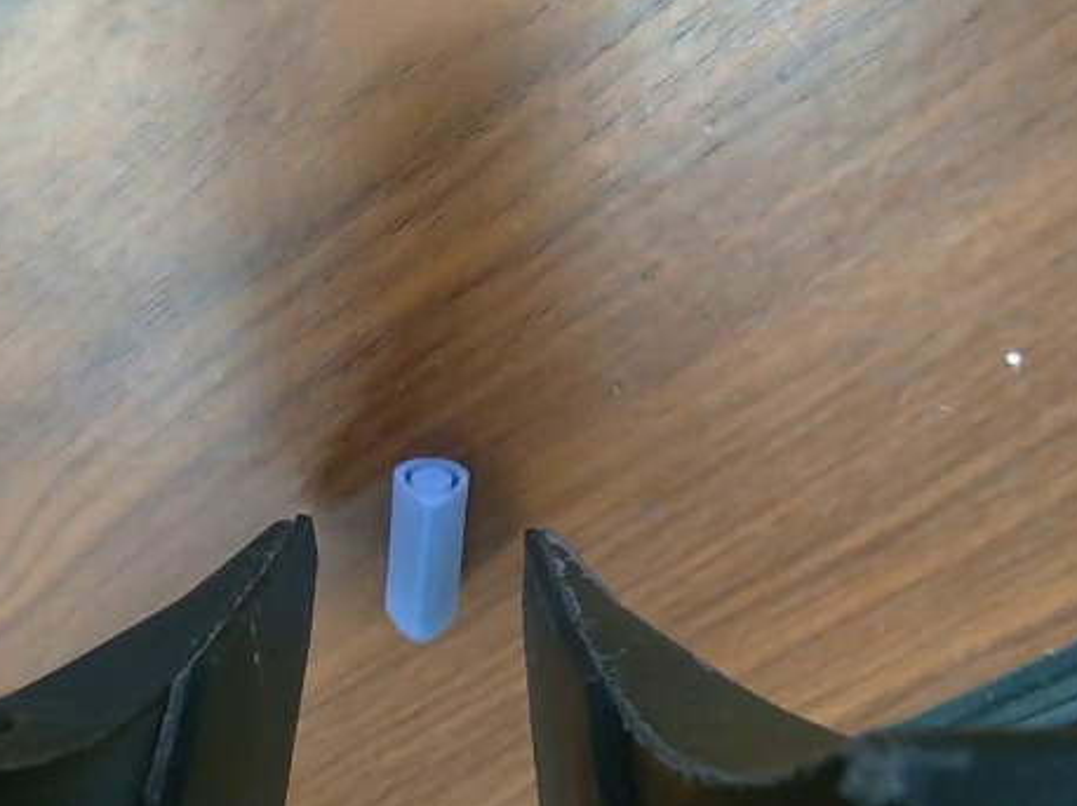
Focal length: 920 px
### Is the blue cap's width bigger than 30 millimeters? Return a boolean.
False

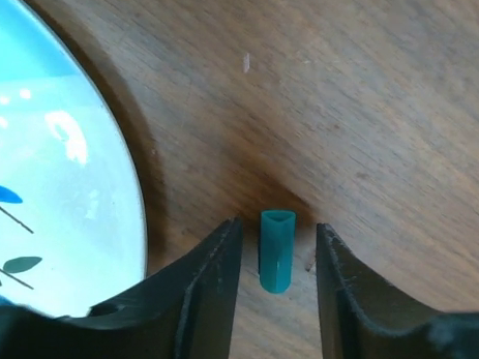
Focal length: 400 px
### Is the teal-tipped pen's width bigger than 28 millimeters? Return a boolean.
False

